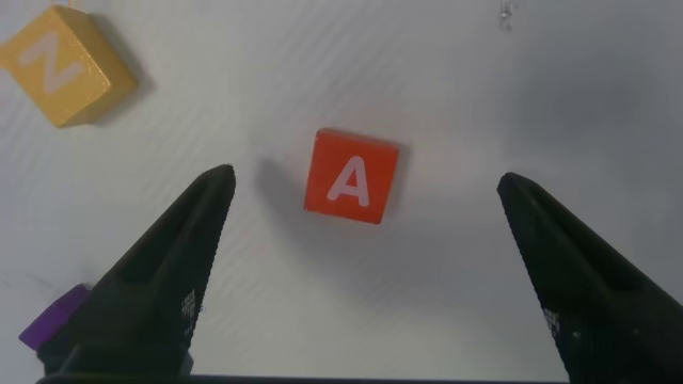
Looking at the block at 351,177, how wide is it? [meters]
0.029 meters

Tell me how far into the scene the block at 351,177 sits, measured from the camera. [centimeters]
12.5 centimeters

